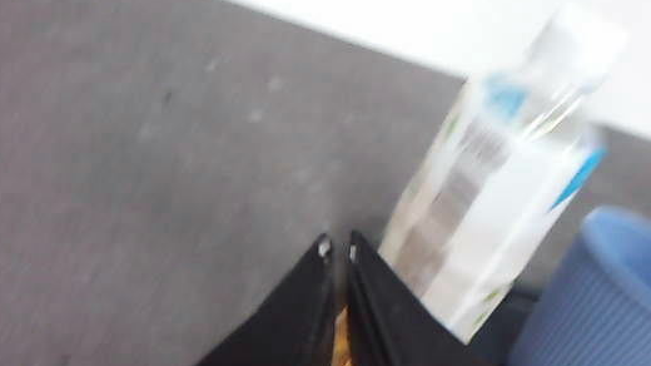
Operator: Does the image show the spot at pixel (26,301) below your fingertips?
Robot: Yes.
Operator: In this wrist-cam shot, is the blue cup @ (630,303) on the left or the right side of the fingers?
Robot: Confirmed: right.
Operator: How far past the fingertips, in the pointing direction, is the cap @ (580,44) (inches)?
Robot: About 4.4 inches along the axis.
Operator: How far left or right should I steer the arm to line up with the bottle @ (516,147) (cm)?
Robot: It's 6.7 centimeters to the right.
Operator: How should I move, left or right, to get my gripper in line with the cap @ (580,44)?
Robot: Should be right.
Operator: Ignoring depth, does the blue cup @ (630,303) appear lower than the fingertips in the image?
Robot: Yes.
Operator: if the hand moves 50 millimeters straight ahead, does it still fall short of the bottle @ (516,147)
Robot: yes
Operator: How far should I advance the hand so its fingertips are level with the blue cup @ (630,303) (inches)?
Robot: 4.9 inches from the fingertips.
